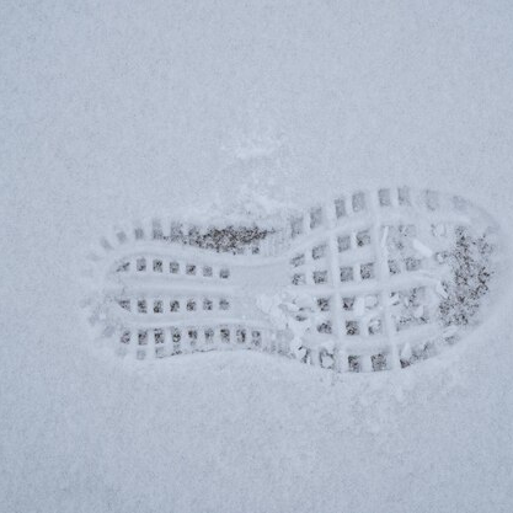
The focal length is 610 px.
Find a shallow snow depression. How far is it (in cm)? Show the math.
Pixel: (303, 279)
Edges: (85, 302), (502, 265)
Size in pixels = sqrt((502 - 85)**2 + (302 - 265)**2) = 419 px
Physical size ~ 28.5 cm
Depth = focal length * physical size / size in pixels = 610 * 28.5 / 419 = 41.5 cm
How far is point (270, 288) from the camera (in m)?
0.418
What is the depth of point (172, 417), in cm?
40.3
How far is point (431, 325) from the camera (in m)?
0.413
